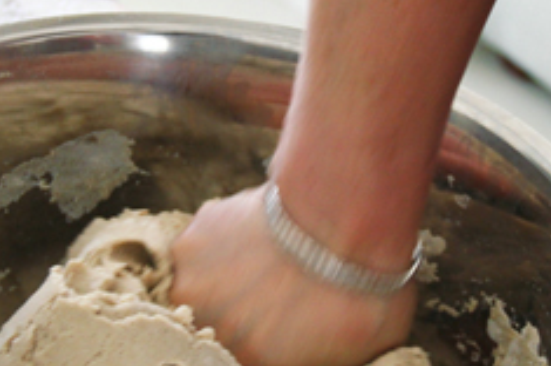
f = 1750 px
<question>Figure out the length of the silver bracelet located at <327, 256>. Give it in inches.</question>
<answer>Approximately 2.6 inches.</answer>
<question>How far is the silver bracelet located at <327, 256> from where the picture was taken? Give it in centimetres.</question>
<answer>Close to 71.9 centimetres.</answer>
